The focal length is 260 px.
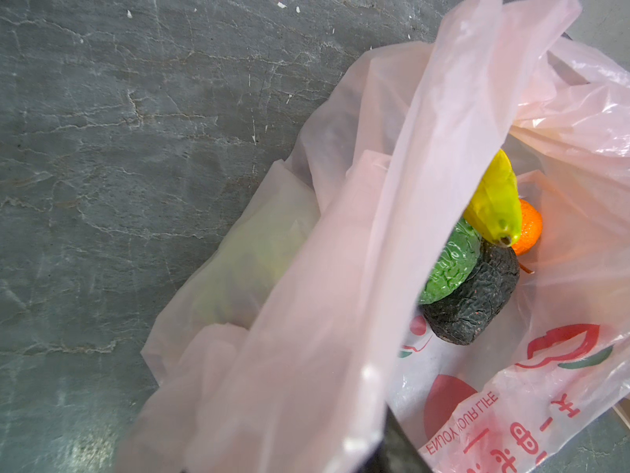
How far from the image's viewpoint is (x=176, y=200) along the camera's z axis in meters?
0.154

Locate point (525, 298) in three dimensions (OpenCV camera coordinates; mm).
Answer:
(185, 50, 239)

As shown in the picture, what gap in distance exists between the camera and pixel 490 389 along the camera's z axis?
0.194 m

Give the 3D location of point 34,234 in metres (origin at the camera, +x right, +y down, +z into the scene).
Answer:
(-0.137, -0.001, 0.125)

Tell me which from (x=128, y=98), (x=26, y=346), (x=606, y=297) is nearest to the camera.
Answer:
(x=26, y=346)

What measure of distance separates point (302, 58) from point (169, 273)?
178 mm

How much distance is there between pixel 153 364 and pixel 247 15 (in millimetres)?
225

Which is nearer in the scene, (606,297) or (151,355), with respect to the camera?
(151,355)

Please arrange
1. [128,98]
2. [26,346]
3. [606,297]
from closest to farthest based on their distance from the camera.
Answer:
[26,346], [128,98], [606,297]

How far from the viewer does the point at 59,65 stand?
0.137 metres

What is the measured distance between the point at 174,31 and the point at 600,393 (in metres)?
0.347

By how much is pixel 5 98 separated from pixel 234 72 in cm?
12.1

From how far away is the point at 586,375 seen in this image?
0.178 meters

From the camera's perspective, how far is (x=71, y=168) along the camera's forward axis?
135 mm

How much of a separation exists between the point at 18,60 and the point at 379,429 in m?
0.224

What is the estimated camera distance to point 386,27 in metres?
0.253

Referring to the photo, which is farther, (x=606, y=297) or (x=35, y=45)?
(x=606, y=297)

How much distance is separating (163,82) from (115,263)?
0.106m

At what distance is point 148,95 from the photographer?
0.154 metres

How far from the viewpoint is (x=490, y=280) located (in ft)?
0.612

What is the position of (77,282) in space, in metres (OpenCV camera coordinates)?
(-0.120, 0.021, 0.130)

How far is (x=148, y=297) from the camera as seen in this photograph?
5.62 inches

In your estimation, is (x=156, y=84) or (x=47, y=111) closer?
(x=47, y=111)
